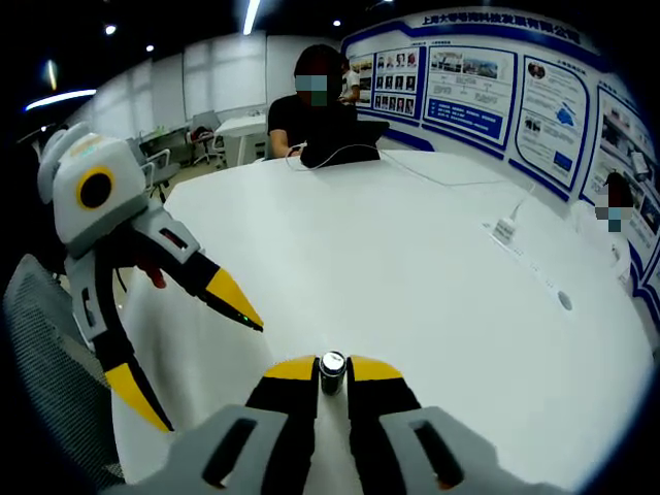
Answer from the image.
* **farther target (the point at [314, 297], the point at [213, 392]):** The point at [314, 297]
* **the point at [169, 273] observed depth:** 12 centimeters
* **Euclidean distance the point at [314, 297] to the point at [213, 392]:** 13 centimeters
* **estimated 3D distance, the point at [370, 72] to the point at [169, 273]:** 402 centimeters
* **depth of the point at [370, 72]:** 264 centimeters
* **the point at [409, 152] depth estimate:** 71 centimeters
